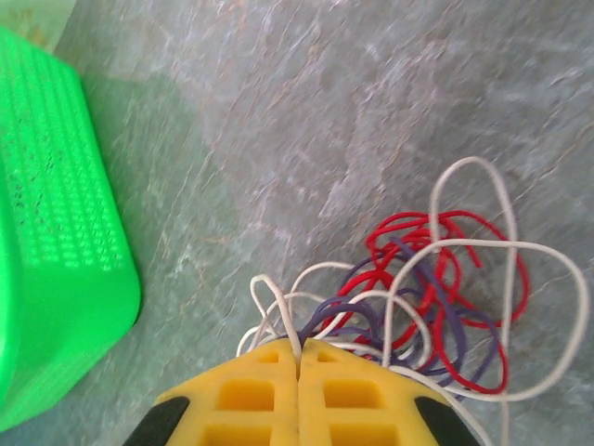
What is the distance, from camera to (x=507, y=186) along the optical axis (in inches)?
5.43

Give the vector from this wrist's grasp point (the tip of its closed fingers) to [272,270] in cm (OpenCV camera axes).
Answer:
(-1.6, -0.7, 11.1)

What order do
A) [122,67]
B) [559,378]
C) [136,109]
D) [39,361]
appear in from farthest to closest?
[122,67] > [136,109] > [39,361] > [559,378]

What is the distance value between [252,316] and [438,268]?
0.112 metres

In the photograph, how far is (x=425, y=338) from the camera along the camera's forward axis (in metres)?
0.143

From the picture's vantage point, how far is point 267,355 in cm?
8.1

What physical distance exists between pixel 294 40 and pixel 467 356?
7.25 inches

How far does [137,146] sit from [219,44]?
0.373 feet

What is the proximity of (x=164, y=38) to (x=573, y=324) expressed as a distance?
1.057 ft

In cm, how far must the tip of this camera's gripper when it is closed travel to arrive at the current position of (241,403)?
2.4

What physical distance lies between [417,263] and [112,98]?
1.058 ft

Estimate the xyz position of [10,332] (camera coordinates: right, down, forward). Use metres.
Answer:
(-0.145, 0.056, 0.180)

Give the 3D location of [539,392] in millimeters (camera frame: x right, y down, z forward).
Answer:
(84, 61, 126)

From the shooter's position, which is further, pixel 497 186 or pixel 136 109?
pixel 136 109

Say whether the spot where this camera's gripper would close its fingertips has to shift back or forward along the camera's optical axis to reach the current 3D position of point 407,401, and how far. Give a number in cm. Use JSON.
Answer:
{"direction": "back", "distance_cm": 3.1}

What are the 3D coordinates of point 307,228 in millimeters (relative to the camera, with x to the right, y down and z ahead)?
(4, 4, 192)

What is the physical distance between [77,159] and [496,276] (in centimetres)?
31.2

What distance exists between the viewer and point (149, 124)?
0.294 m

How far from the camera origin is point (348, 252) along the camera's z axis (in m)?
0.176

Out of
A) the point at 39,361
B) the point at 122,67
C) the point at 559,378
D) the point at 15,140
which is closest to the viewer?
the point at 559,378

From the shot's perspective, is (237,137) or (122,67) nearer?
(237,137)

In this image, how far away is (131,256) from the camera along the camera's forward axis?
28.2 cm

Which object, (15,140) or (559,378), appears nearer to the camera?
(559,378)

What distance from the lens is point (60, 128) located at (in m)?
0.302

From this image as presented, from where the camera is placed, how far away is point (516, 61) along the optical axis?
139 millimetres

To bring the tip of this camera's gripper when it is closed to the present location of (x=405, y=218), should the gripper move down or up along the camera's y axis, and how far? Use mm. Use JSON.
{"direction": "up", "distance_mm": 36}

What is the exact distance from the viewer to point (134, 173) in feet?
0.993
